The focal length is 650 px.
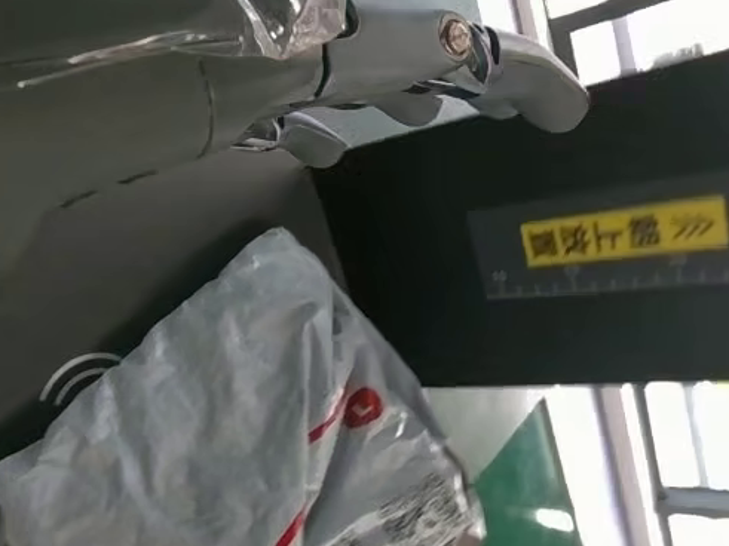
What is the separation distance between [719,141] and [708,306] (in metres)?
0.072

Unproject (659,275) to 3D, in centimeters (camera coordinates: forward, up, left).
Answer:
(27.7, -0.1, -13.3)

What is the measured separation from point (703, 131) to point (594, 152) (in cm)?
4.5

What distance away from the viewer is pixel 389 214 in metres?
0.355

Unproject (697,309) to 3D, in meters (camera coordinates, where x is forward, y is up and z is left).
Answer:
(0.273, -0.016, -0.148)

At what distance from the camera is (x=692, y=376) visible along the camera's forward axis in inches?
11.22

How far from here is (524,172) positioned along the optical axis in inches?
11.84

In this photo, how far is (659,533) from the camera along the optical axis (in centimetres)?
299.0

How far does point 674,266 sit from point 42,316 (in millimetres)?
256

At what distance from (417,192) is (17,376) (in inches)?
7.85

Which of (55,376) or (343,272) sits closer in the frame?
(55,376)

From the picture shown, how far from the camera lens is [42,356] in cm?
24.1

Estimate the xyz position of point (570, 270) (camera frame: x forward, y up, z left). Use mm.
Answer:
(302, 1, -100)

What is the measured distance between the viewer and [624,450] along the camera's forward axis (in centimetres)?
301.5

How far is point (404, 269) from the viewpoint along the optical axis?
360mm

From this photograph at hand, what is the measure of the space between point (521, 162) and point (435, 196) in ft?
0.169

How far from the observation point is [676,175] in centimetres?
26.1

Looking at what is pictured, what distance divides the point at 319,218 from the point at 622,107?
0.185m

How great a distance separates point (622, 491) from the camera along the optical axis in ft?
9.918
